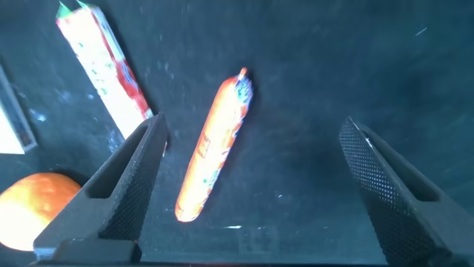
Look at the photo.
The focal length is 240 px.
[request] Would you say the orange-red plastic-wrapped sausage stick seen at <229, 108> is wider than 5 cm?
(A) Yes (B) No
[reply] (B) No
[request] i need the depth for the orange-red plastic-wrapped sausage stick seen at <229, 108>
(A) 9.9 cm (B) 18.8 cm (C) 67.9 cm (D) 35.7 cm
[reply] (B) 18.8 cm
